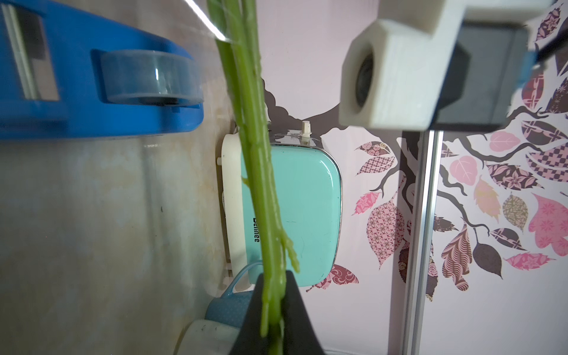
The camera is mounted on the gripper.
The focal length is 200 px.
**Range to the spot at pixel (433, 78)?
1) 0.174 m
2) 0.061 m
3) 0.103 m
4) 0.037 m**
2

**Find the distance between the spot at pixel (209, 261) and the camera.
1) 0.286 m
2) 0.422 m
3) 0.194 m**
1

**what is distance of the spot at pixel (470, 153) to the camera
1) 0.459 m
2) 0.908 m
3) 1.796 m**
1

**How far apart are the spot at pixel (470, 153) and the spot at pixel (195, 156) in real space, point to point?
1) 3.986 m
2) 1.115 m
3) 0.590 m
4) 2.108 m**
3

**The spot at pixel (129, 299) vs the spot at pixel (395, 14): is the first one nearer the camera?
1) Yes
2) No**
2

